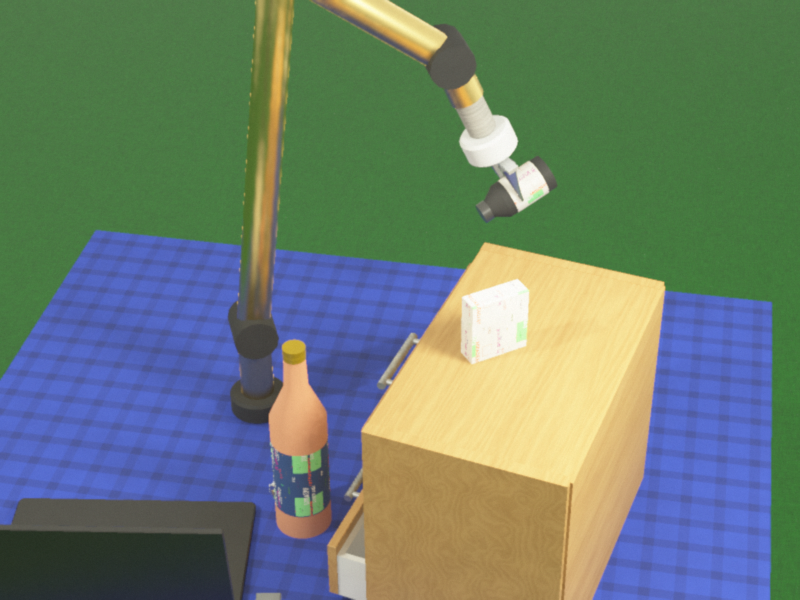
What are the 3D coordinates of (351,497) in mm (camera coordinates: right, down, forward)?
(-65, 265, 2092)

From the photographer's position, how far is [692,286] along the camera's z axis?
373.0 cm

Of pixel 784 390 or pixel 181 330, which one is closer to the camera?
pixel 181 330

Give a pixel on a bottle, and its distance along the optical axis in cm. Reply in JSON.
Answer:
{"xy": [508, 199], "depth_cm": 219.9}

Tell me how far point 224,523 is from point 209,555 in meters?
0.26

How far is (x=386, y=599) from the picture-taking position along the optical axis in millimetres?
1938

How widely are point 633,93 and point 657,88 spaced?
79mm

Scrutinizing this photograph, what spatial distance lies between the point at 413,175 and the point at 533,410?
2376 mm

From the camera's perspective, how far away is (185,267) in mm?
2639

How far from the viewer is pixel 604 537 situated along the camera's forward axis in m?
2.01

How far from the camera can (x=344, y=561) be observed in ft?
6.47

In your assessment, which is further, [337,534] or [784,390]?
[784,390]

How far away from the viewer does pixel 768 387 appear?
2.37m

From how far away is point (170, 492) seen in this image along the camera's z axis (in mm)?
2194

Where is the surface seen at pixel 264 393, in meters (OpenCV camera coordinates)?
(-0.200, 0.138, 2.298)

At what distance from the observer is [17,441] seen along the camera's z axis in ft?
7.49

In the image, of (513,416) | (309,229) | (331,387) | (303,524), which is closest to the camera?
(513,416)

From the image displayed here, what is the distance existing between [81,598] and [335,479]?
0.42 meters
